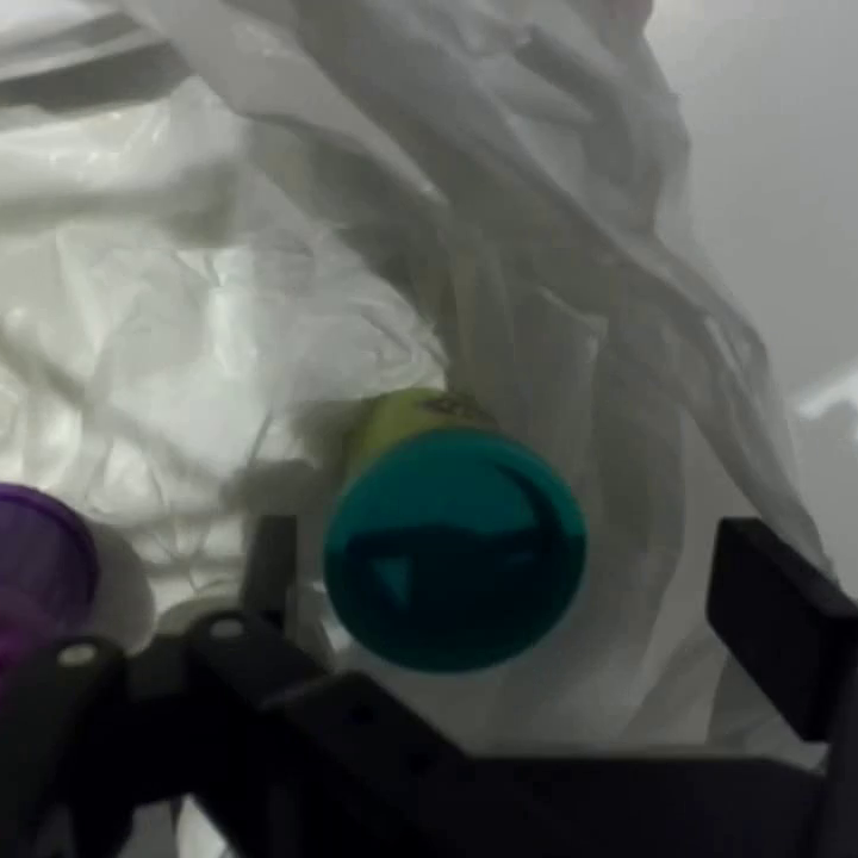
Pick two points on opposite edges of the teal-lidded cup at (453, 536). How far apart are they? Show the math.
Real span ≈ 5.0 cm
Endpoints: (332, 507), (585, 569)
Span in the image = √((585 - 332)² + (569 - 507)²) = 260 px
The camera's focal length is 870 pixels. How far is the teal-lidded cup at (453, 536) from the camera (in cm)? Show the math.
Depth = focal length × real span / span in the image = 870 × 5.0 / 260 = 16.7 cm
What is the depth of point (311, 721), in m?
0.091
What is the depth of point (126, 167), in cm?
18.2
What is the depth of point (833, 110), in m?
0.202
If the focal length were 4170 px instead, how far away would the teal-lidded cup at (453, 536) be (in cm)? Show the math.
Depth = focal length × real span / span in the image = 4170 × 5.0 / 260 = 80.2 cm
